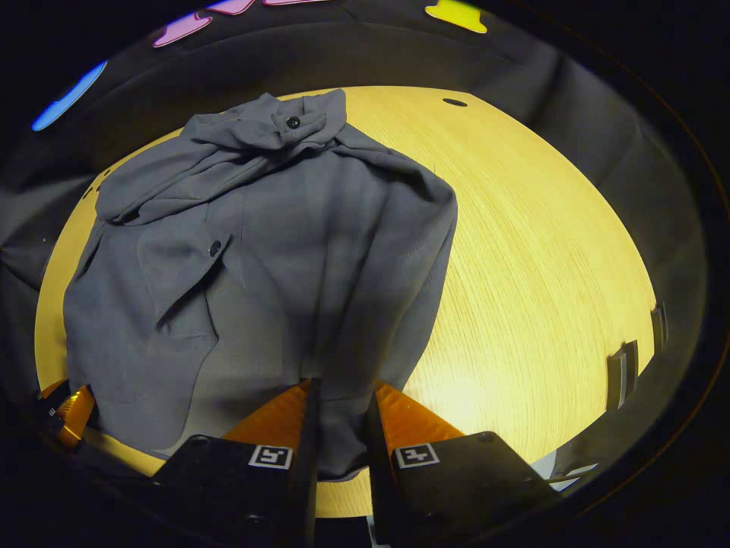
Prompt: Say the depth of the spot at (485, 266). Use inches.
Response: 7.1 in

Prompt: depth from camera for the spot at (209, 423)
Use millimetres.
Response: 107 mm

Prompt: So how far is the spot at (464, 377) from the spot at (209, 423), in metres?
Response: 0.175 m

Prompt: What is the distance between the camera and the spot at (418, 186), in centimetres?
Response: 19.9 cm

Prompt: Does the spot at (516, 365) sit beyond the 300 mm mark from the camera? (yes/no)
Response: No

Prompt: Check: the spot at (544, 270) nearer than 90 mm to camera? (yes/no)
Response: No

